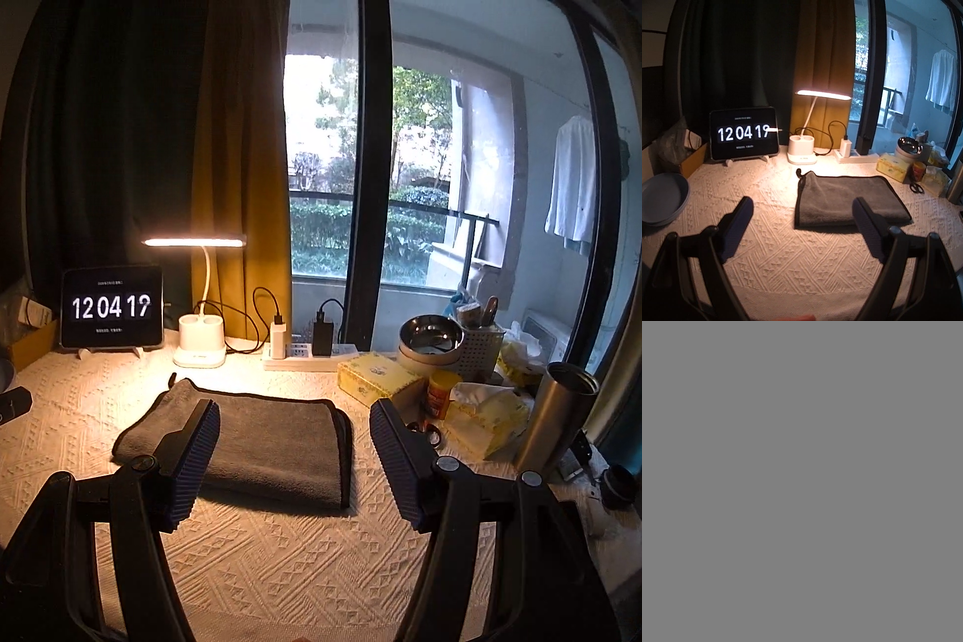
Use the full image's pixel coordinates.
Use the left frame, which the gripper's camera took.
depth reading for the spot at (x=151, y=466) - 7.0 centimetres
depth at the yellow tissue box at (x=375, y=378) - 46.9 centimetres
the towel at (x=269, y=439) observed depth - 38.0 centimetres
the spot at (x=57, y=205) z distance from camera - 49.4 centimetres
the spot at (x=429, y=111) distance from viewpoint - 175.1 centimetres
